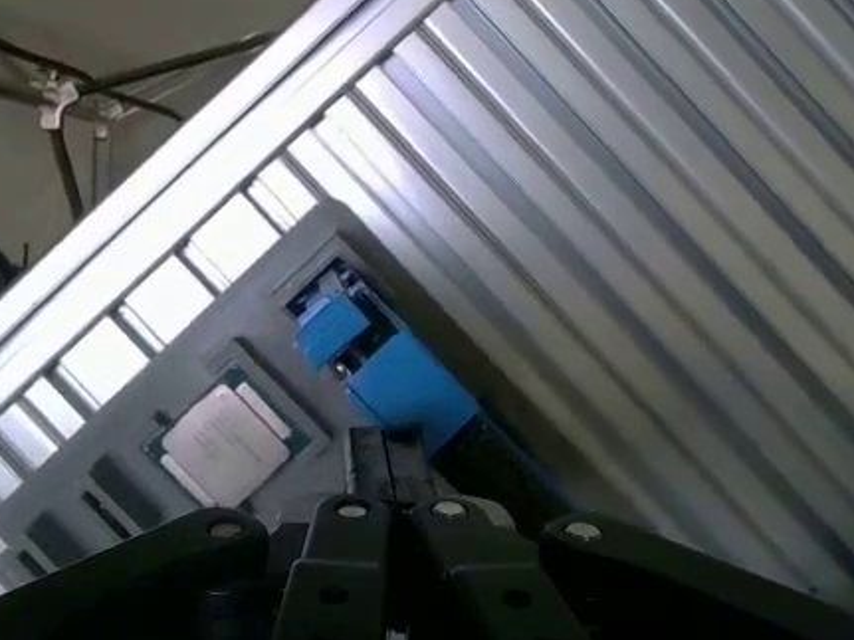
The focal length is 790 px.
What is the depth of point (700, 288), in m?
0.344
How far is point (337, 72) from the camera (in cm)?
34.5
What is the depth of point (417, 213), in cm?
34.3
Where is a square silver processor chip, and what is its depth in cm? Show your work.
Location: (222, 446)
Edge pixels: (188, 410), (262, 484)
Span in pixels = sqrt((262 - 188)^2 + (484 - 410)^2) = 105 px
True span: about 4.4 cm
Depth = focal length * true span / span in pixels = 790 * 4.4 / 105 = 33.1 cm
